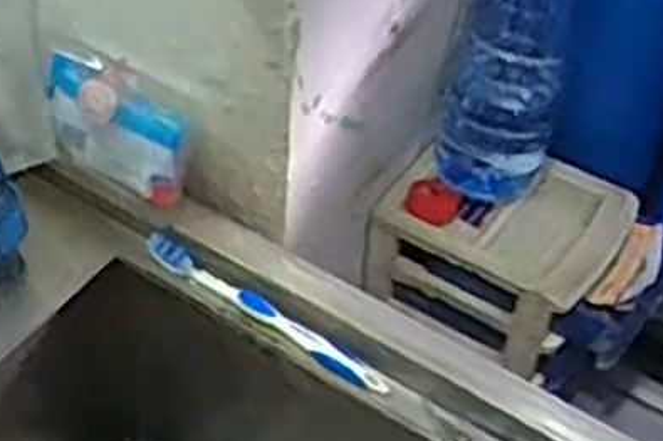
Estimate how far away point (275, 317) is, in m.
0.728
